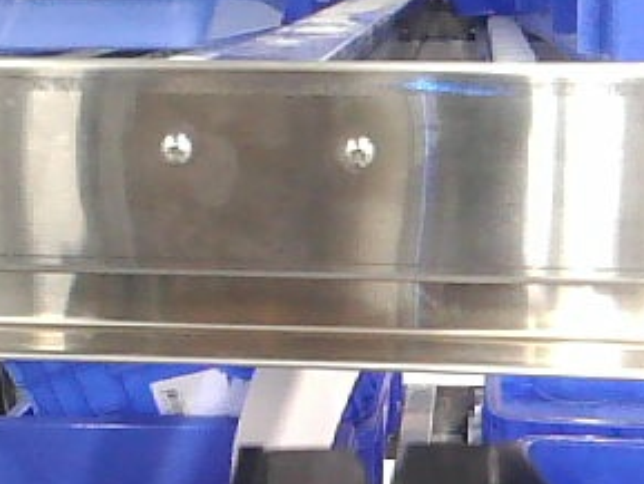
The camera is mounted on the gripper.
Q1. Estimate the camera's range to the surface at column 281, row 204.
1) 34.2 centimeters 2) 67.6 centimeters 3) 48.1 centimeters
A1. 1

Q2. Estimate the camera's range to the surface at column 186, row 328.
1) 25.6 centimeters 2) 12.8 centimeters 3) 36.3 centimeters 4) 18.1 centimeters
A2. 3

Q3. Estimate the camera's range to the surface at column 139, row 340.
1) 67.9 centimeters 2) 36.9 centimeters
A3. 2

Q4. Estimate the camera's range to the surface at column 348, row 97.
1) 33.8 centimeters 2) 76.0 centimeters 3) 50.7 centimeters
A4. 1

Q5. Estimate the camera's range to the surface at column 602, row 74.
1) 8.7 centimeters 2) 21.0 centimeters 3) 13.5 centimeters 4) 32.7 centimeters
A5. 4

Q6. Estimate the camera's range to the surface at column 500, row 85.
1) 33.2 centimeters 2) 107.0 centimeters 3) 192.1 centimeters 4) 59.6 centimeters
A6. 1

